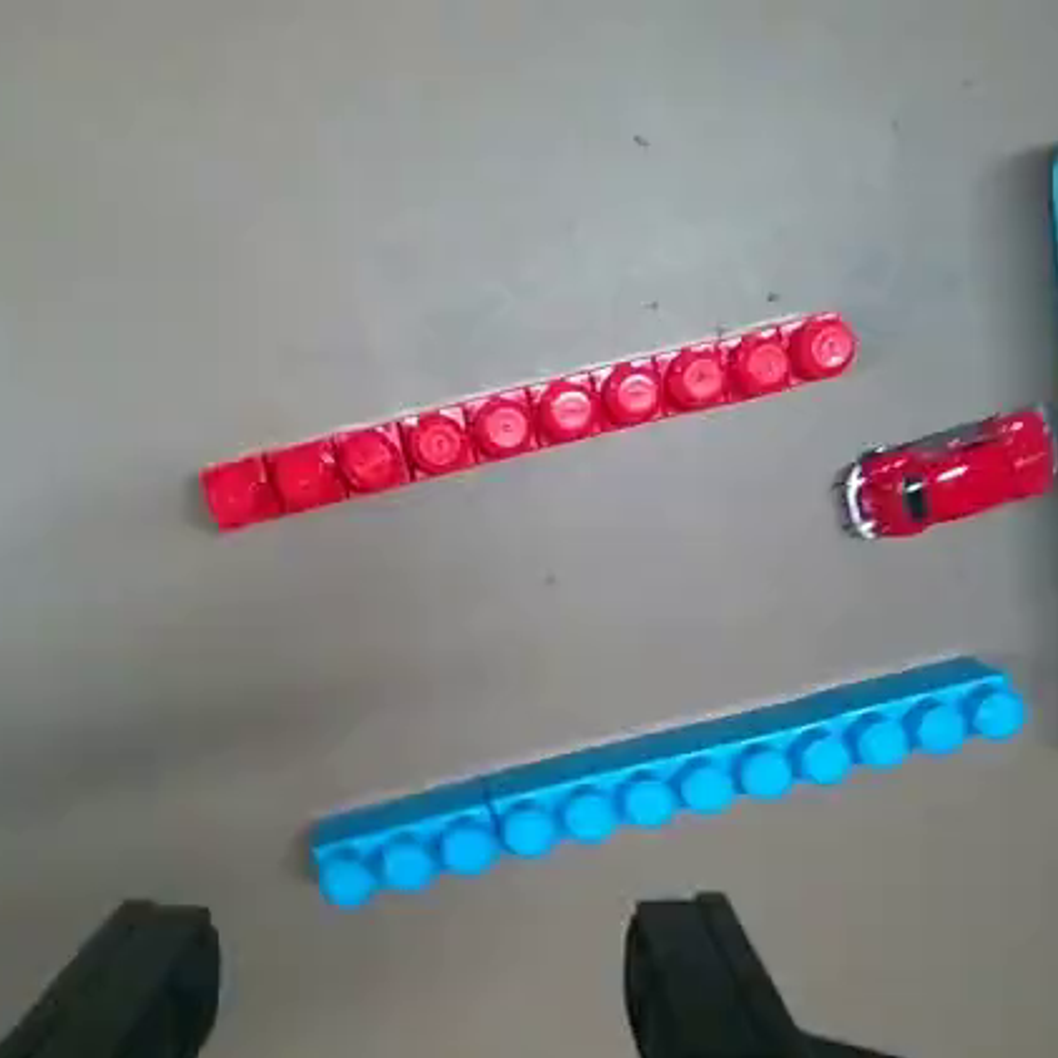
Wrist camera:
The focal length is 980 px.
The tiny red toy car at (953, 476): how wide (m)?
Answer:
approx. 0.048m
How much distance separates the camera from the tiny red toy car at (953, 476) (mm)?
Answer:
approx. 492mm
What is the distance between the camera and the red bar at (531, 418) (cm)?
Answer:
approx. 45.4cm
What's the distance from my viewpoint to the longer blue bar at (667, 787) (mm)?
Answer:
approx. 501mm
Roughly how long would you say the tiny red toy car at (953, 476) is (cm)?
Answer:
approx. 10.7cm
